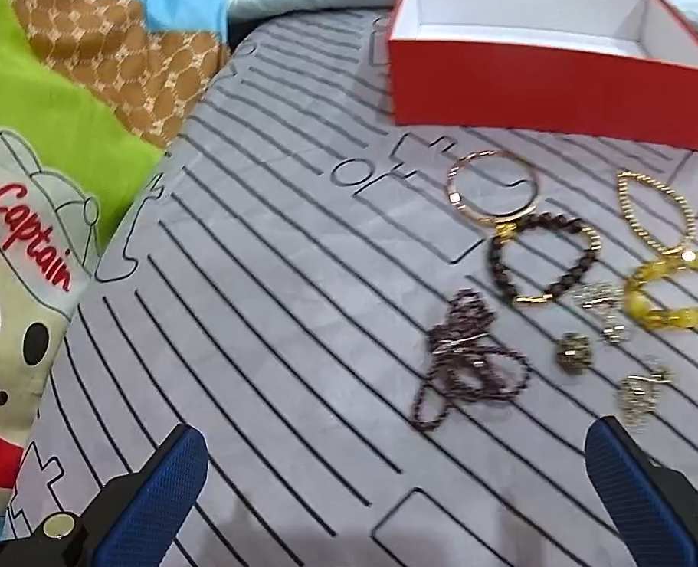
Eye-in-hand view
camera to point column 414, row 79 distance pls
A rough figure will do. Write numbers in words.

two hundred seventy-four millimetres

how far is it point column 319, row 301 to point column 145, row 453
A rough figure will do. Write numbers in words.

one hundred fifteen millimetres

Let me know the depth of point column 444, row 297. A rough figure will do. Write numbers in words.

two hundred twenty-five millimetres

How much distance lies between point column 444, row 297 and point column 414, row 79, point to point? A rough figure will do. Write numbers in words.

one hundred forty-four millimetres

Which sits in front relative to the camera, point column 247, row 23 or point column 319, row 301?

point column 319, row 301

What distance separates point column 286, row 322 from the camera? A rough figure will do. Write numbers in words.

two hundred thirty millimetres

